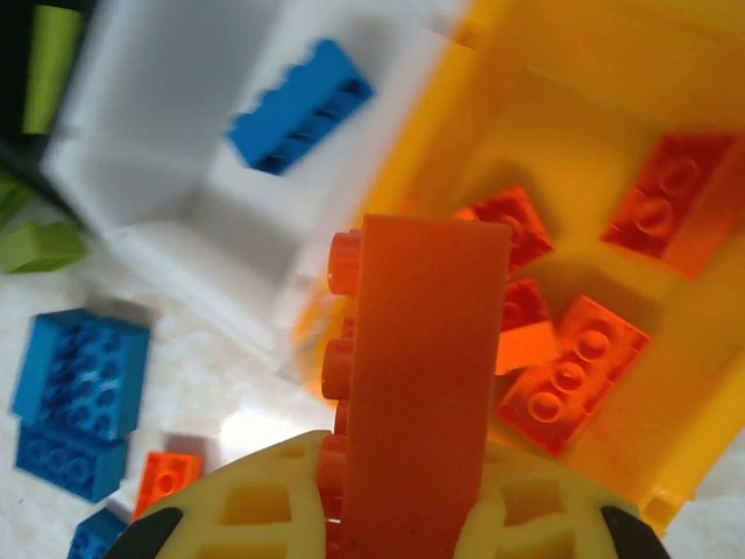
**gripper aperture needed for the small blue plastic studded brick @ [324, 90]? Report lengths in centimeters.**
3.1 cm

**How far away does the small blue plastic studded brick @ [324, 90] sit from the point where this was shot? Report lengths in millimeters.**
189 mm

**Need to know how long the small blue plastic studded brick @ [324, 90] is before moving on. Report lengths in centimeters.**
6.2 cm

